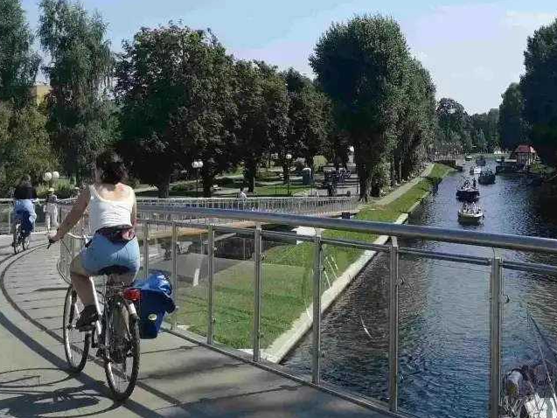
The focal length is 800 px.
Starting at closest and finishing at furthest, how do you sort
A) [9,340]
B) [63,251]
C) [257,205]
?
[9,340]
[63,251]
[257,205]

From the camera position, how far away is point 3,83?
1967 inches

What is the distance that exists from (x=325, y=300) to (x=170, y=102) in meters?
51.1

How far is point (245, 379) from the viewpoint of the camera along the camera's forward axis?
6401mm

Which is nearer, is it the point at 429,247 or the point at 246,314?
the point at 429,247

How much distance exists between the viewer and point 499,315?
4.89m

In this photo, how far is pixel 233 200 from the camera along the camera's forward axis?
42166 millimetres

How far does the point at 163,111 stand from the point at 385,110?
16.8m

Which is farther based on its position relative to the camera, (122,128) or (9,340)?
(122,128)

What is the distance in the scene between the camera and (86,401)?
5.93 metres

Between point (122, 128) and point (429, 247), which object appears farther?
point (122, 128)

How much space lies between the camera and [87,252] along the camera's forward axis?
602 cm

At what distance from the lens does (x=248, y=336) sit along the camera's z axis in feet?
24.0

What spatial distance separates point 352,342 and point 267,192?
235 feet

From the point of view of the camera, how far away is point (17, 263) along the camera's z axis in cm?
1570

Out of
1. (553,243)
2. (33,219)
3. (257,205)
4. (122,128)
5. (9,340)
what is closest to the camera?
(553,243)

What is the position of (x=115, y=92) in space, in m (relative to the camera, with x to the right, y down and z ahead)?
(-11.47, -8.23, 56.39)

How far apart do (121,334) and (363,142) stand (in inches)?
2263

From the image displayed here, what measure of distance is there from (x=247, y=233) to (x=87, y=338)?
5.51 ft

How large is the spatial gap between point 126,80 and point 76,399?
5317cm

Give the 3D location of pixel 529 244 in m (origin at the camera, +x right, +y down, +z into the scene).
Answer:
(1.43, 0.20, 4.51)

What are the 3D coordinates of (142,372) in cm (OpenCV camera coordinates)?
(-114, 138, 675)

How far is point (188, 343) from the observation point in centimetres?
791
